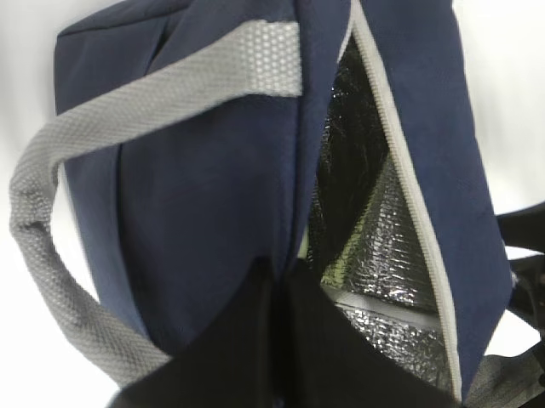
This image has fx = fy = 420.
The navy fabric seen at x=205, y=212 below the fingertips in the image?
Nope
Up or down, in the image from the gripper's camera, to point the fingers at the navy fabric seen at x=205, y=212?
Up
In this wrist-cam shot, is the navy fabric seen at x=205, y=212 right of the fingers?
Nope
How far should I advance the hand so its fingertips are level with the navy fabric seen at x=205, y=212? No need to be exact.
20 millimeters
